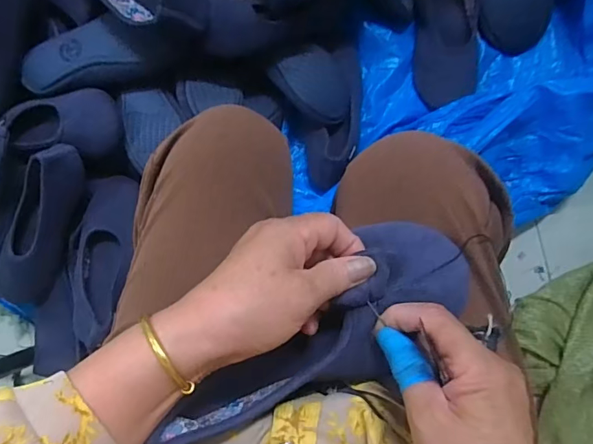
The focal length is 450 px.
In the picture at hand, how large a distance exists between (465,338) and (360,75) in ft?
2.096

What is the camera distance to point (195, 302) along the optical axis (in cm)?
24.0

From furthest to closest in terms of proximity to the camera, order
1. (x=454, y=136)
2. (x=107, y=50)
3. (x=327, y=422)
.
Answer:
(x=454, y=136)
(x=107, y=50)
(x=327, y=422)

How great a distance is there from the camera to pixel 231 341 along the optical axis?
23.4 centimetres

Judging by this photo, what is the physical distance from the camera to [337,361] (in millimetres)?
286

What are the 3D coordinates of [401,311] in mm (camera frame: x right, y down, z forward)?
(62, 56, 280)

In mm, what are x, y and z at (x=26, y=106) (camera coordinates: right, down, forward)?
(-415, -174, 679)

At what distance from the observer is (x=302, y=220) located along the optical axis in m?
0.276

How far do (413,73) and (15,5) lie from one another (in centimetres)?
61.5

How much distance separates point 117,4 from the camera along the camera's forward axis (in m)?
0.639

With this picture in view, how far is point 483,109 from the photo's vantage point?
0.747 m

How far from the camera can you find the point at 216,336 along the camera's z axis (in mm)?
231

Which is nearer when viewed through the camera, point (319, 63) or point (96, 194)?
point (96, 194)

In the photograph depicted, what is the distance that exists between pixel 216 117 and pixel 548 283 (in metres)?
0.690

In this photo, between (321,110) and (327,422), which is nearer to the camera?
(327,422)

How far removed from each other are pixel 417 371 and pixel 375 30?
67.4cm

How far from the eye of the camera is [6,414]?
20.5cm

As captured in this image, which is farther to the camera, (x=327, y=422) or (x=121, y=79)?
(x=121, y=79)

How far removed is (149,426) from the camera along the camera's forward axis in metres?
0.237

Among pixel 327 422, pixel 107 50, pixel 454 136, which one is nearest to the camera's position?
pixel 327 422

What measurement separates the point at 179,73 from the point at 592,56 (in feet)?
2.155

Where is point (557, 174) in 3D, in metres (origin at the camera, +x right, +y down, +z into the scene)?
(0.395, -0.067, 0.755)

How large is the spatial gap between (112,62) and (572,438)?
0.937 meters
